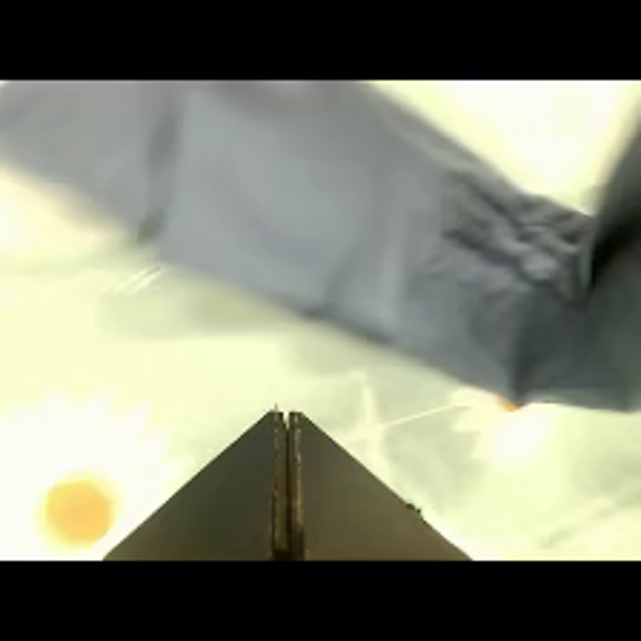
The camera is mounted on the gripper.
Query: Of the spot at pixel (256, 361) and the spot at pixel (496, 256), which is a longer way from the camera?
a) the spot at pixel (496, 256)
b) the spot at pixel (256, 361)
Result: a) the spot at pixel (496, 256)
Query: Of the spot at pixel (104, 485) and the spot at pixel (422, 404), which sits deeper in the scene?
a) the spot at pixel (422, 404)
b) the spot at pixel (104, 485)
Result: a) the spot at pixel (422, 404)
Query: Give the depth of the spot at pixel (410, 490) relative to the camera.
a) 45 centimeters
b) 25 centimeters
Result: a) 45 centimeters
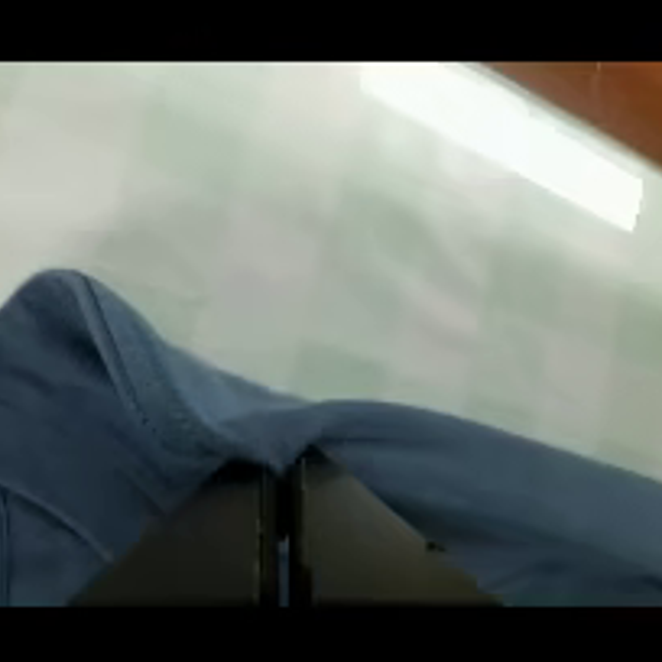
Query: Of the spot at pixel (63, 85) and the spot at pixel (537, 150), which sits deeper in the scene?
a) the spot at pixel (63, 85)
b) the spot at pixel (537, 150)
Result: b) the spot at pixel (537, 150)
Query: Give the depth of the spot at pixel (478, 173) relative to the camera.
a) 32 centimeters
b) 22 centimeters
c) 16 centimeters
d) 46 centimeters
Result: a) 32 centimeters
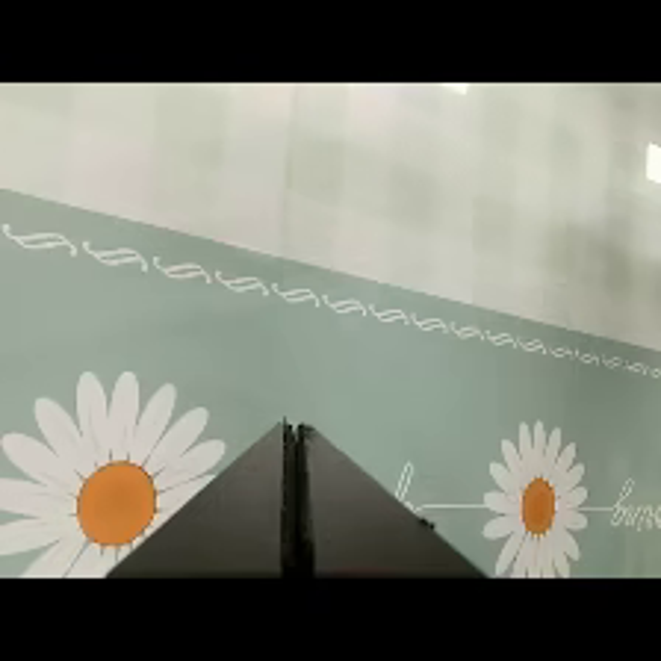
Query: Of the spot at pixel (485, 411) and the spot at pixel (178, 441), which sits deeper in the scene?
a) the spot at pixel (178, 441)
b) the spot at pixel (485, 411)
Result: b) the spot at pixel (485, 411)
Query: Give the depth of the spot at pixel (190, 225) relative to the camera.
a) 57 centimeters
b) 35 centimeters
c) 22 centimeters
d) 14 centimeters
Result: b) 35 centimeters
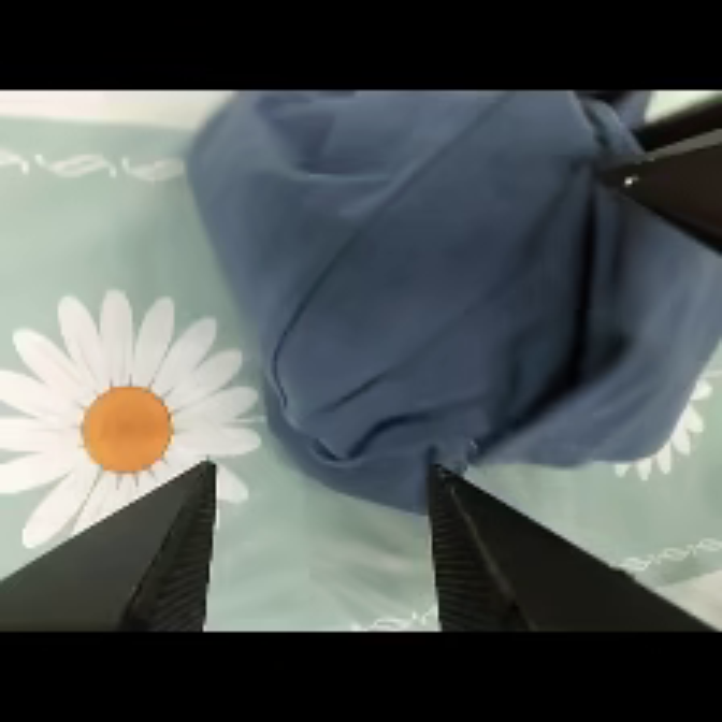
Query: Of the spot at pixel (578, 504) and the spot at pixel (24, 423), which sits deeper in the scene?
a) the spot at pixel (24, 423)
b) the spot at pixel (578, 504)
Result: b) the spot at pixel (578, 504)
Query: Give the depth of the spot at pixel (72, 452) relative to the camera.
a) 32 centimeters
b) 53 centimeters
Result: a) 32 centimeters
